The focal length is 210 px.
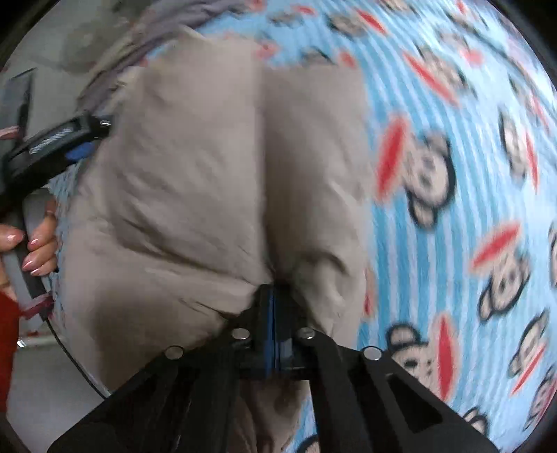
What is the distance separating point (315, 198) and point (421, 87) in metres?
0.14

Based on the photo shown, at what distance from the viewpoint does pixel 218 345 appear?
6.8 cm

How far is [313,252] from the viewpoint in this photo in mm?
94

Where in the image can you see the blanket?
(453,174)

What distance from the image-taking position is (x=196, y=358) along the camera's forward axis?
0.208 ft

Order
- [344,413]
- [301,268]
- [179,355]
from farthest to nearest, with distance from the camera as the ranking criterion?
[301,268], [179,355], [344,413]

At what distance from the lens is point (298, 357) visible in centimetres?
6.8

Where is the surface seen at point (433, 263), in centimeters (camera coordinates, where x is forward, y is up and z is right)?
(10.2, -1.5, 9.7)

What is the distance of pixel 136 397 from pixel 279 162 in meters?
0.12

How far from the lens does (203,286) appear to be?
100 mm

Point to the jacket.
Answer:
(191, 174)

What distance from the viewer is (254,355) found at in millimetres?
67

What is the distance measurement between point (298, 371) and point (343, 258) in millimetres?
51

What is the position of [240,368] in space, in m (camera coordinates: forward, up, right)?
(0.063, -0.045, -0.011)

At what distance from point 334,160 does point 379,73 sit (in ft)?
0.35

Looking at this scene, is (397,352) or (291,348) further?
(397,352)

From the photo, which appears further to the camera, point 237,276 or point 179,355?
point 237,276

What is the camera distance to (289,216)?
0.10 meters

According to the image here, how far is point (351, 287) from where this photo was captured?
92 mm
